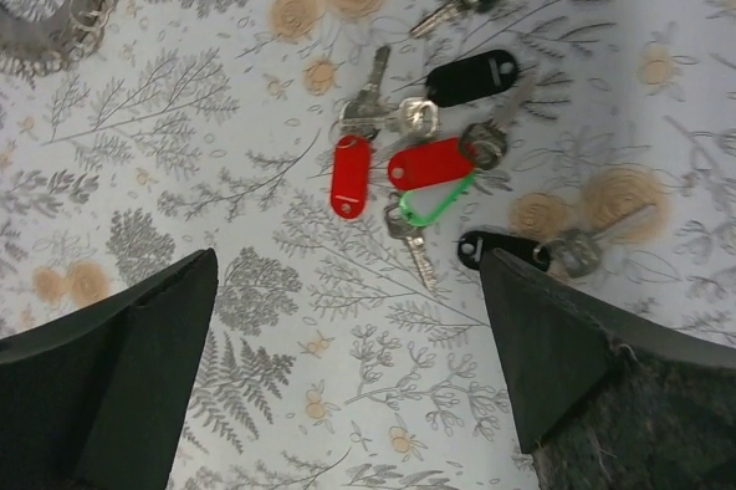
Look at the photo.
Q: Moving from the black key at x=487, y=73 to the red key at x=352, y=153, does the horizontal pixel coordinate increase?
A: no
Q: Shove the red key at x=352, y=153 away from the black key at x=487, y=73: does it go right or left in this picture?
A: left
